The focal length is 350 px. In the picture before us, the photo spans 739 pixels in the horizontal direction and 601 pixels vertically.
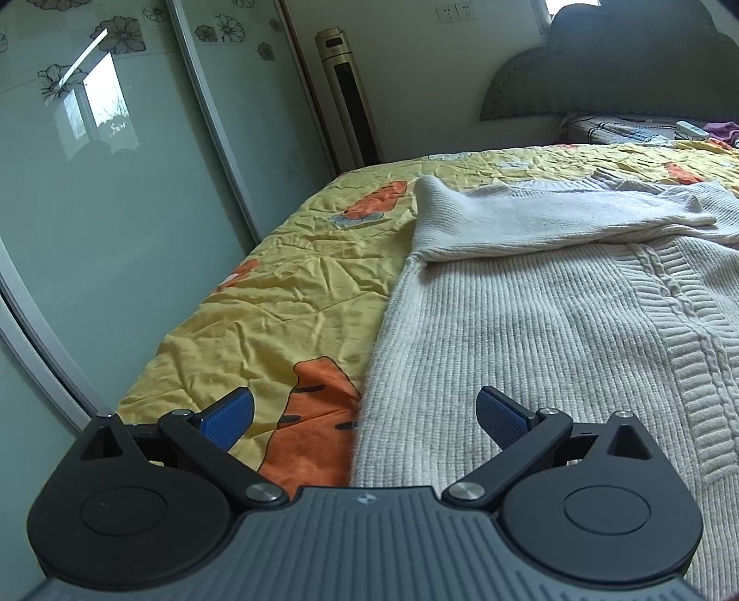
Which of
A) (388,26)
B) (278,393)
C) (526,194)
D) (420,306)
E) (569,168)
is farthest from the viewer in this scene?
(388,26)

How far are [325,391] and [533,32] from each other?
1710mm

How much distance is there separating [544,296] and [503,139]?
4.735 ft

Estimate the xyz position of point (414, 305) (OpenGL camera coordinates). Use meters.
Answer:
(0.041, 0.001, -0.286)

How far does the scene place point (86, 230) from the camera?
516mm

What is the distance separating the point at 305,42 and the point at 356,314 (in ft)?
5.32

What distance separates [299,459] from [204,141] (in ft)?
3.18

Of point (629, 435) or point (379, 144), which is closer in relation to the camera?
point (629, 435)

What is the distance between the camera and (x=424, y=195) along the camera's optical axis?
1.349 feet

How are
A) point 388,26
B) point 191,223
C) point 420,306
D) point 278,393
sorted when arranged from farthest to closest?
point 388,26 > point 191,223 > point 420,306 > point 278,393

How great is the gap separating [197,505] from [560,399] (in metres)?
0.19

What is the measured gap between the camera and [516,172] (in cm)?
55.2

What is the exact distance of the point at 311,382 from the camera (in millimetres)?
250

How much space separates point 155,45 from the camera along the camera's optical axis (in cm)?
60.8

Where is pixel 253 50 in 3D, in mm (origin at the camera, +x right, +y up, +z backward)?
(-427, 981, -1002)

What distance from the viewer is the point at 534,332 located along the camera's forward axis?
0.736 ft

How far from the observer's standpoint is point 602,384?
172 mm

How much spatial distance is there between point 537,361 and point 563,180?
0.43 meters

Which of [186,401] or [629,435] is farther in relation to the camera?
[186,401]

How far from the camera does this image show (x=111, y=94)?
1.711 ft

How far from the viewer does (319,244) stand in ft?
1.55

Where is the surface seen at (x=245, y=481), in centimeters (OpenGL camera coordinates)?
(-2.6, -3.7, -6.4)

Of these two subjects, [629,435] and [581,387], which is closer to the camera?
[629,435]
